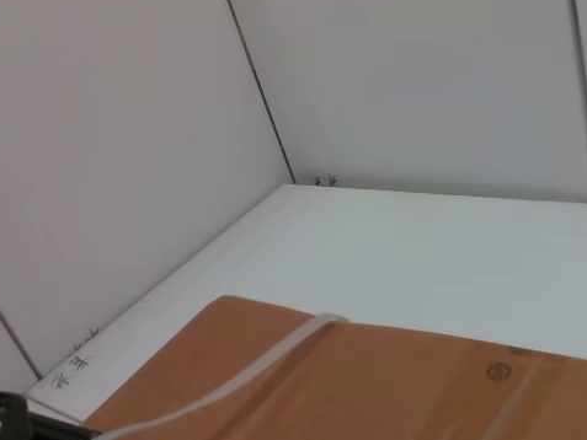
The box at (414, 438) is at a depth of 49.9 cm.
Along the camera's viewing axis, the surface at (10, 226) is 67.9 cm out.
As far as I can tell, the surface at (193, 256) is 85.8 cm from the camera.
